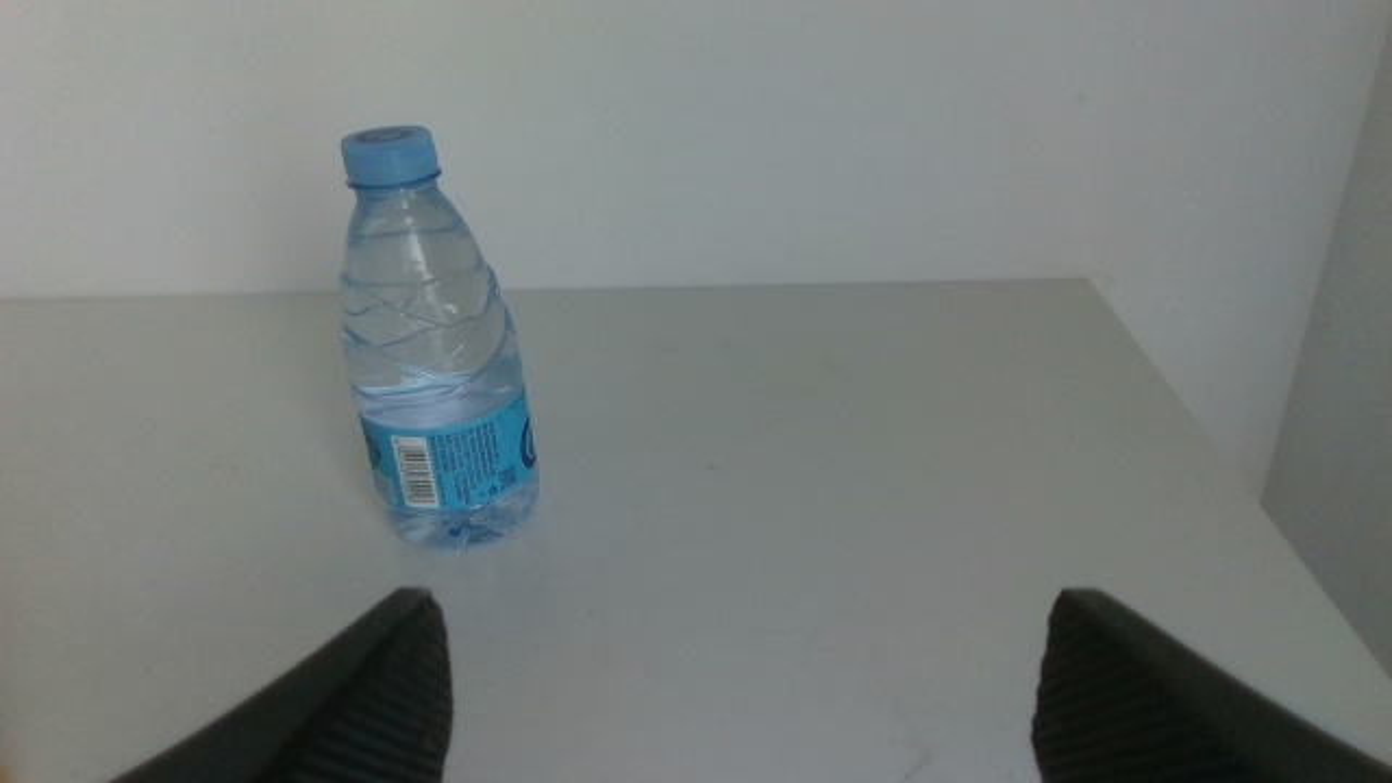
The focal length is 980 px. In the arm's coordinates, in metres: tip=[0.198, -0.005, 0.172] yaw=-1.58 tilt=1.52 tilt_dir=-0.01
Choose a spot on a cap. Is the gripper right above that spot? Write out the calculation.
Cap: at (388, 153)
Where the gripper would land: below the picture
Gap right in the picture: about -0.108 m
Gap up in the picture: about 0.241 m
Picture right, in the arm's axes = (cos(yaw), sin(yaw)) = (cos(-1.58), sin(-1.58)) = (-0.009, -1.000)
Picture up, in the arm's axes = (-sin(yaw), cos(yaw)) = (1.000, -0.009)
Move = gap right * picture right + gap up * picture up = -0.108 * (-0.009, -1.000) + 0.241 * (1.000, -0.009) = (0.242, 0.106) m
Goal = tip + move = (0.198, -0.005) + (0.242, 0.106) = (0.440, 0.101) m
Length of the move = sqrt(0.242^2 + 0.106^2) = 0.264 m
Lined up (within 0.02 m)? 0.264 >= 0.02, so no
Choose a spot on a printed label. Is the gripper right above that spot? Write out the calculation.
Printed label: at (446, 468)
Where the gripper would land: below the picture
Gap right in the picture: about -0.110 m
Gap up in the picture: about 0.245 m
Picture right, in the arm's axes = (cos(yaw), sin(yaw)) = (cos(-1.58), sin(-1.58)) = (-0.009, -1.000)
Picture up, in the arm's axes = (-sin(yaw), cos(yaw)) = (1.000, -0.009)
Move = gap right * picture right + gap up * picture up = -0.110 * (-0.009, -1.000) + 0.245 * (1.000, -0.009) = (0.246, 0.108) m
Goal = tip + move = (0.198, -0.005) + (0.246, 0.108) = (0.444, 0.103) m
Length of the move = sqrt(0.246^2 + 0.108^2) = 0.269 m
Lined up (within 0.02 m)? 0.269 >= 0.02, so no
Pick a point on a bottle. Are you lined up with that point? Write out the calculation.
Bottle: at (431, 355)
Where the gripper would land: below the picture
Gap right in the picture: about -0.107 m
Gap up in the picture: about 0.243 m
Picture right, in the arm's axes = (cos(yaw), sin(yaw)) = (cos(-1.58), sin(-1.58)) = (-0.009, -1.000)
Picture up, in the arm's axes = (-sin(yaw), cos(yaw)) = (1.000, -0.009)
Move = gap right * picture right + gap up * picture up = -0.107 * (-0.009, -1.000) + 0.243 * (1.000, -0.009) = (0.244, 0.105) m
Goal = tip + move = (0.198, -0.005) + (0.244, 0.105) = (0.442, 0.100) m
Length of the move = sqrt(0.244^2 + 0.105^2) = 0.266 m
Lined up (within 0.02 m)? 0.266 >= 0.02, so no
